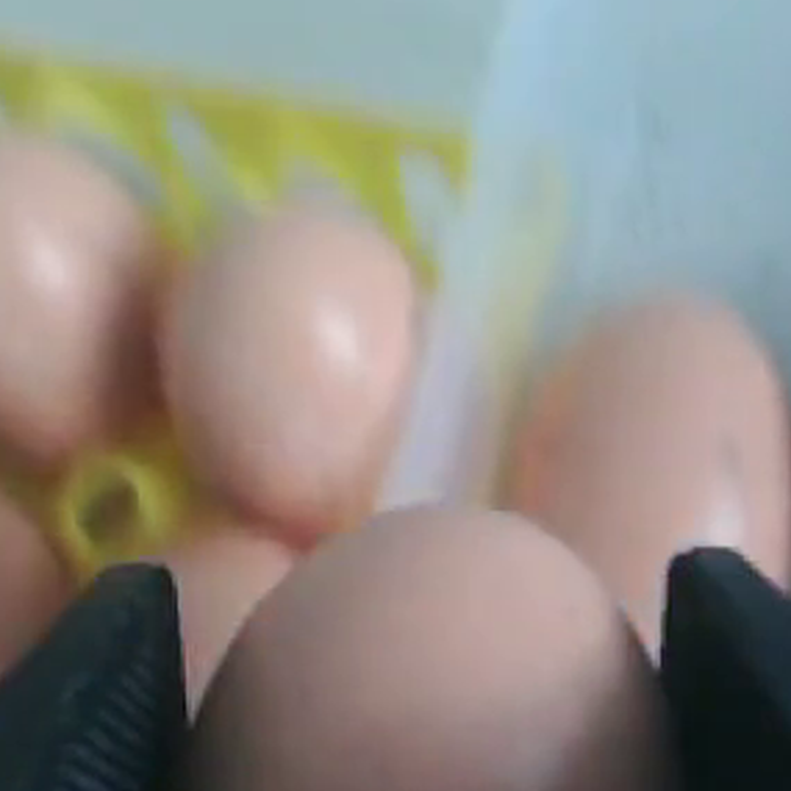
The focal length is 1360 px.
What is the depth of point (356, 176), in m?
0.23
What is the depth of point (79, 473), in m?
0.20
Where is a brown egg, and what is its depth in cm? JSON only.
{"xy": [426, 784], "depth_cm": 8.9}
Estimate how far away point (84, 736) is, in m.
0.09
